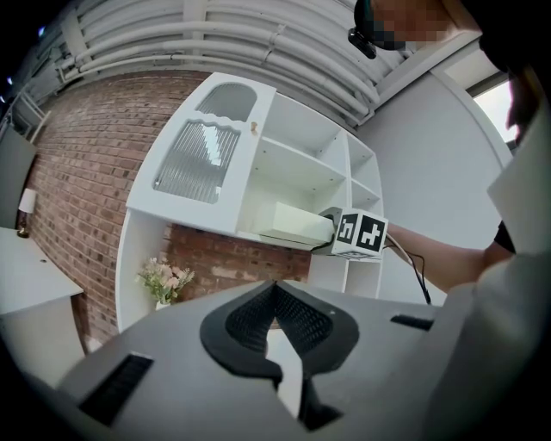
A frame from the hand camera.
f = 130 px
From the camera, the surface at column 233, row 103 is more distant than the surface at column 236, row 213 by 0.05 m.
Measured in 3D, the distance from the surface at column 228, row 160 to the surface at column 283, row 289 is 0.34 m.
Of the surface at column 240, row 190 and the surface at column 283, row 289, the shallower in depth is the surface at column 283, row 289.
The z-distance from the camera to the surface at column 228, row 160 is 0.33 m.
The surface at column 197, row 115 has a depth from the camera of 0.31 m.
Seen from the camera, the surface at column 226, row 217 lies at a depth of 0.30 m.
